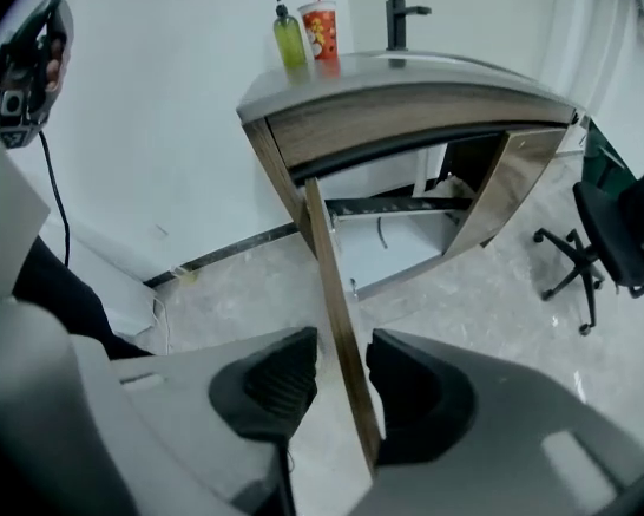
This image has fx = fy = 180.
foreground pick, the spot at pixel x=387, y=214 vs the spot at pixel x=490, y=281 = The spot at pixel x=387, y=214
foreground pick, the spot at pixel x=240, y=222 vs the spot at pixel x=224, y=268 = The spot at pixel x=240, y=222
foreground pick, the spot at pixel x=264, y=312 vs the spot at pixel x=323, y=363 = The spot at pixel x=323, y=363
